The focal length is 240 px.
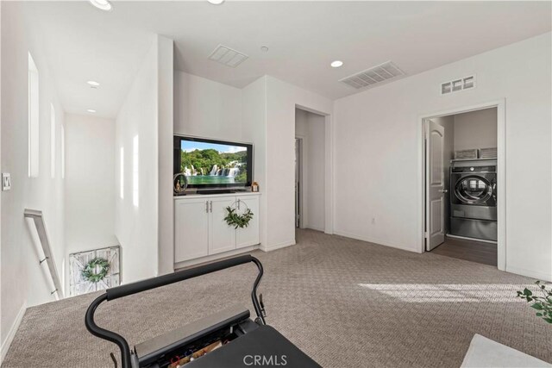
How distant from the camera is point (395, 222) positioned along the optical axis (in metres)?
4.02

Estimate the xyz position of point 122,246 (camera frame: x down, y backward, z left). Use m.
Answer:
(1.41, -5.37, 3.44)

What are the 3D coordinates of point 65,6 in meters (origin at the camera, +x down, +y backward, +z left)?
(-1.69, -2.28, 2.01)

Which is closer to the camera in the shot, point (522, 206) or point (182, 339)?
point (182, 339)

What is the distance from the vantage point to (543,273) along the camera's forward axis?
2.72 metres

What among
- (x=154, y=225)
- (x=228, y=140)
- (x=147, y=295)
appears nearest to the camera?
(x=147, y=295)

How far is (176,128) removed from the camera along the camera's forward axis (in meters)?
3.66

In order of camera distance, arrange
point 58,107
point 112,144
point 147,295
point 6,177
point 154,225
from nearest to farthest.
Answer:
point 6,177 < point 147,295 < point 154,225 < point 58,107 < point 112,144

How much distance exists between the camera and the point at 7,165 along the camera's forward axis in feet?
5.67

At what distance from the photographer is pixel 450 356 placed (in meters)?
1.55

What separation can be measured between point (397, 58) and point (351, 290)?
10.0 feet

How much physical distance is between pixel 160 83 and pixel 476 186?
5.75m

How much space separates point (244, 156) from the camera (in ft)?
12.8

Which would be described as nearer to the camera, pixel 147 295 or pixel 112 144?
pixel 147 295

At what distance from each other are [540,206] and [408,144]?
5.56 feet

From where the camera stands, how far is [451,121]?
205 inches

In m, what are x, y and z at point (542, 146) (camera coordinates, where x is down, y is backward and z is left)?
(-0.43, -2.73, -3.05)

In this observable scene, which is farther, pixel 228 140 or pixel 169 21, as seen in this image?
pixel 228 140

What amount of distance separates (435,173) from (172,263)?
166 inches

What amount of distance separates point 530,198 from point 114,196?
8281mm

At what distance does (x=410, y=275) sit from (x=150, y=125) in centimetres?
368

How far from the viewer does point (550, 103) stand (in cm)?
268

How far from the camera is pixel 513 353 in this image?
0.97 meters
